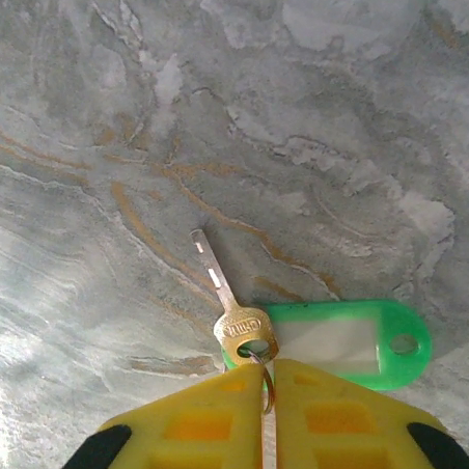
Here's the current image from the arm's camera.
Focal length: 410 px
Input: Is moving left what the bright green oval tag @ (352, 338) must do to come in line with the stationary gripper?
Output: Yep
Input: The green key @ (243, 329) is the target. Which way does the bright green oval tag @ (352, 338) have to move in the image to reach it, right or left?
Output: Left
